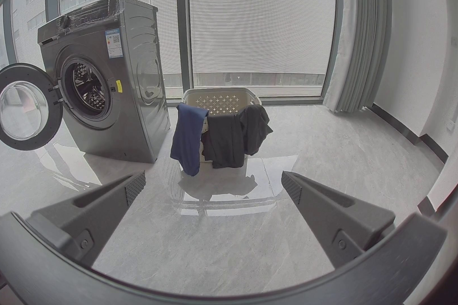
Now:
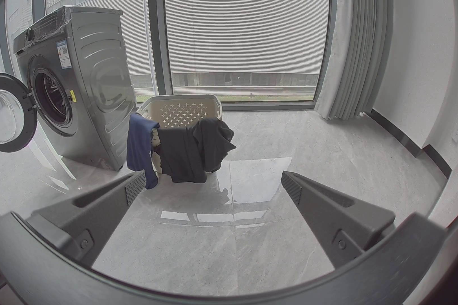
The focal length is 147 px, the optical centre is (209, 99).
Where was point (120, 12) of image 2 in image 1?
[153, 8]
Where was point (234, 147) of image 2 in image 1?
[271, 131]
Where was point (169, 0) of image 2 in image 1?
[194, 0]
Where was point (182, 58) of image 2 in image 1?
[204, 56]
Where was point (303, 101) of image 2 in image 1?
[312, 96]
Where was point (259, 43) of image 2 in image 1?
[274, 43]
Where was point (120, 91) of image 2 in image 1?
[156, 85]
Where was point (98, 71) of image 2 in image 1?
[142, 63]
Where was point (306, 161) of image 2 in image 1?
[323, 146]
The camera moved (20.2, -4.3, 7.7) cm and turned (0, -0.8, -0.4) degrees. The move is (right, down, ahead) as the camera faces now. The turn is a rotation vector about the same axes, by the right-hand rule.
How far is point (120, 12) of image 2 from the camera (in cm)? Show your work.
Match in image 1: (153, 8)
Lens distortion: too large to triangulate
Depth ~ 68.0 cm
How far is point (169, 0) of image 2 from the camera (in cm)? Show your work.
Match in image 1: (194, 0)
Lens distortion: too large to triangulate
Depth ~ 98.8 cm
